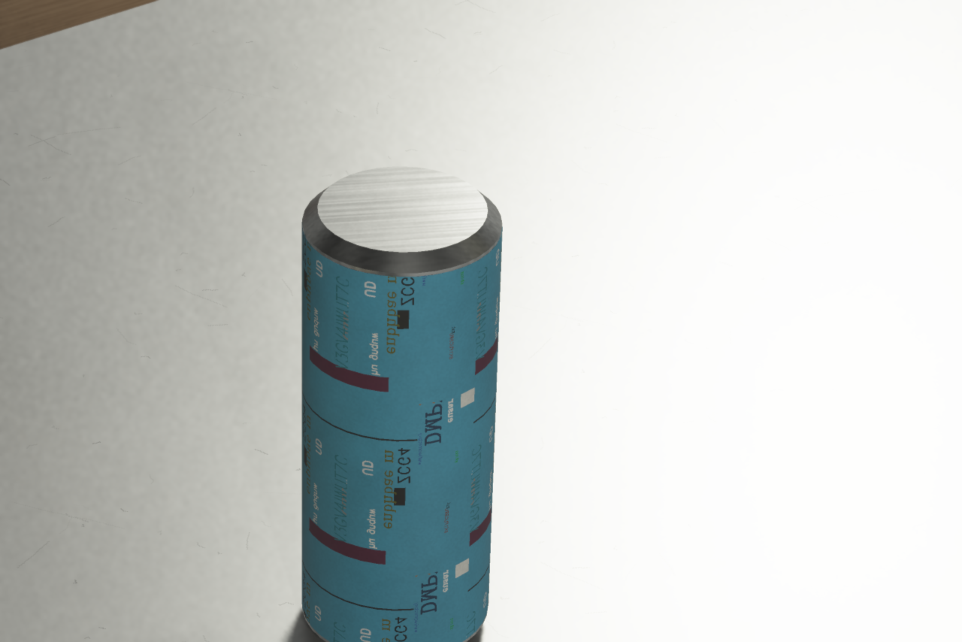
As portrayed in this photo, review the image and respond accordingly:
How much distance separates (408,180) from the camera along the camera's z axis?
35.62 inches

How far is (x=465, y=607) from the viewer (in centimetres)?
94.0

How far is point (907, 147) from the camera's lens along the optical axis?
47.46 inches

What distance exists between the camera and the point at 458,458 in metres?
0.910

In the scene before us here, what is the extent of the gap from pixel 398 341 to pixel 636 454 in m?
0.172

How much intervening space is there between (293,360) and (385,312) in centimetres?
20.0

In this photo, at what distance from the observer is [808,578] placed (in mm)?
984

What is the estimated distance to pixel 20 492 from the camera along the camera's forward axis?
1009 mm

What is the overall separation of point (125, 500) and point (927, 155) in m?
0.346

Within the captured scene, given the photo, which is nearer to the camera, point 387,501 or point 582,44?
point 387,501

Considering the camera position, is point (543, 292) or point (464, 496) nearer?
point (464, 496)

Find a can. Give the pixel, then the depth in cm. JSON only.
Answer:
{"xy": [398, 406], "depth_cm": 89.4}

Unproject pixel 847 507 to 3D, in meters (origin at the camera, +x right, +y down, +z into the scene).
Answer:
(0.110, 0.056, 1.015)

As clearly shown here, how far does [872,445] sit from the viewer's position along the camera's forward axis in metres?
1.044

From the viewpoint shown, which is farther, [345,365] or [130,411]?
[130,411]

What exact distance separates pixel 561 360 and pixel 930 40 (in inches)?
10.70

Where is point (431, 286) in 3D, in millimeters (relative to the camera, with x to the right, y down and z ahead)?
(-13, -9, 875)

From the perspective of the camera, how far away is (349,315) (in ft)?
2.896
